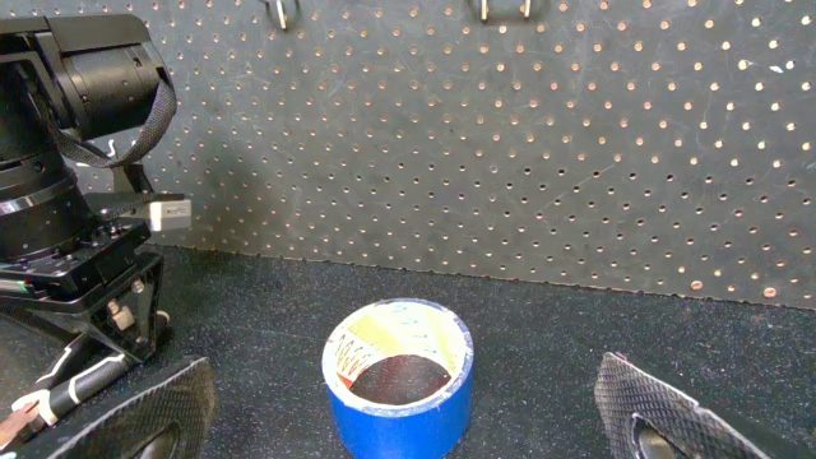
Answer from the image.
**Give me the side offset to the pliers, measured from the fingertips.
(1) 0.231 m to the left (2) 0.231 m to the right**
1

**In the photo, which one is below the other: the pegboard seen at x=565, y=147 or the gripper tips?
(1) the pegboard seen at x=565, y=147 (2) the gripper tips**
2

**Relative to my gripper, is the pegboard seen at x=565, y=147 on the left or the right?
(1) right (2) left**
1

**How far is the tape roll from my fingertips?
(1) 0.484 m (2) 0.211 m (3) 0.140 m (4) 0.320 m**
2

